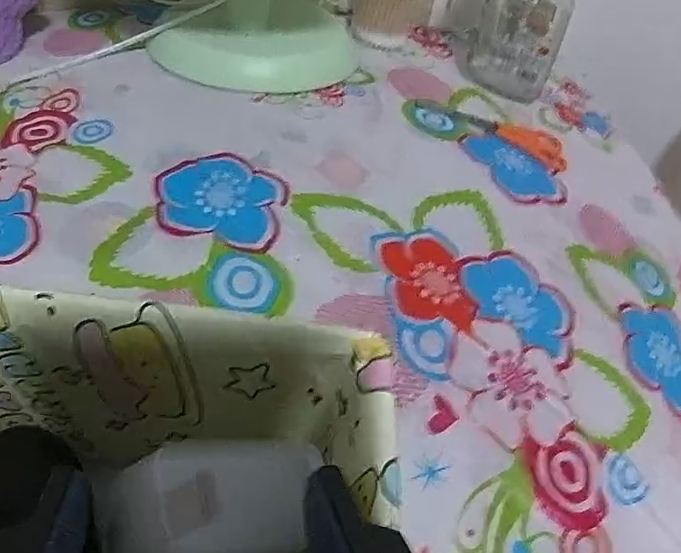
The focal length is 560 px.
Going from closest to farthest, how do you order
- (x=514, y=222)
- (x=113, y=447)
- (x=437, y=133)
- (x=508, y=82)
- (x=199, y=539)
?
1. (x=199, y=539)
2. (x=113, y=447)
3. (x=514, y=222)
4. (x=437, y=133)
5. (x=508, y=82)

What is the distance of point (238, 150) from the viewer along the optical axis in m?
0.34

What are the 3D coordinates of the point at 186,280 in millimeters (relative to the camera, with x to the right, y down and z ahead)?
(-74, 1, 260)

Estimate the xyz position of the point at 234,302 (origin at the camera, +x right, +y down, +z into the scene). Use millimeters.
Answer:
(-50, 12, 258)

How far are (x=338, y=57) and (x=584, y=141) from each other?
228 millimetres

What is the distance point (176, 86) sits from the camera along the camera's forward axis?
1.241ft

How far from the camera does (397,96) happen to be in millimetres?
423

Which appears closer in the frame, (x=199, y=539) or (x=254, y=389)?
(x=199, y=539)

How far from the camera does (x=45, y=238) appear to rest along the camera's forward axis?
26.0 centimetres

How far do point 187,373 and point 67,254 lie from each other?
0.15 m

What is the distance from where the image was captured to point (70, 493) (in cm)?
9.2

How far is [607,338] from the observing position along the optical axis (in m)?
0.30

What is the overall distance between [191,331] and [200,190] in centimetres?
19.0

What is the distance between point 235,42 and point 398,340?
266 millimetres

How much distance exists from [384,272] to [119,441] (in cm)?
17.0

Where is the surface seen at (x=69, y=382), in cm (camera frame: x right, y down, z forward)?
(-7.6, 2.9, 14.0)

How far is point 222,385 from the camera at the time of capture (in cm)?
14.3

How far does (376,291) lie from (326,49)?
0.758 ft

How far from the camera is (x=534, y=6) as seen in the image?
0.41 m

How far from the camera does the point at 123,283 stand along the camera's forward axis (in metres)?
0.25

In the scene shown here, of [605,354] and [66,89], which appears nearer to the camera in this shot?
[605,354]

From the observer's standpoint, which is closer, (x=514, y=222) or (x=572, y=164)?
(x=514, y=222)

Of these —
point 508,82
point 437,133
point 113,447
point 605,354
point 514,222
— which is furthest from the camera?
point 508,82
